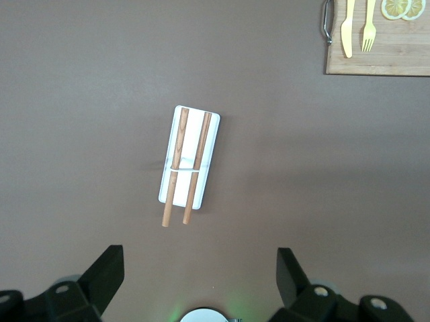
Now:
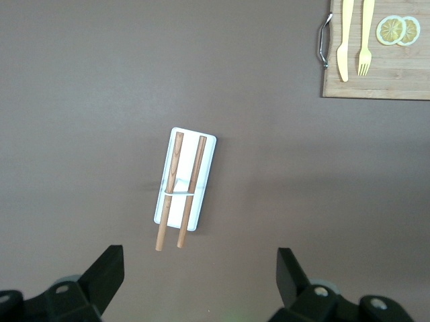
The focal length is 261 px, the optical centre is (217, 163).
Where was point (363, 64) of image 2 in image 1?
[367, 40]
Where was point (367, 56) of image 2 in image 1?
[372, 31]
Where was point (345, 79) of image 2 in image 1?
[349, 55]
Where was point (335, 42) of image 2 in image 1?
[340, 17]
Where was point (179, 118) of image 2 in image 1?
[182, 96]
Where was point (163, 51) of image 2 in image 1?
[166, 28]
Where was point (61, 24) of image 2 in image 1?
out of view
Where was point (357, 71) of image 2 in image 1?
[361, 47]
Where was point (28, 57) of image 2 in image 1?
[27, 34]
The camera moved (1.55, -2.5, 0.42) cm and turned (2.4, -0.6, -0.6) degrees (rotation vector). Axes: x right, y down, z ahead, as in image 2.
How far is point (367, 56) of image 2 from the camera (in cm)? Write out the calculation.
In image 1: (372, 31)
Lens distortion: small
Corrected for the turn = (372, 31) rotated by (-2.4, 0.6, 0.6) degrees = (374, 45)
Disparity in y = 45 - 56 = -11 px
Pixels from centre = 45 - 163 = -118 px
Depth = (focal length * move down - pixels from centre * move ahead) / disparity = (261 * (-2.5) - (-118) * 0.42) / (-11) = (-652.5 - (-49.56)) / (-11) = -602.94 / (-11) = 54.8 cm
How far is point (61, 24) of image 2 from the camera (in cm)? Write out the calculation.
In image 1: out of view, so can't triangulate
Estimated depth ≈ 56.5 cm
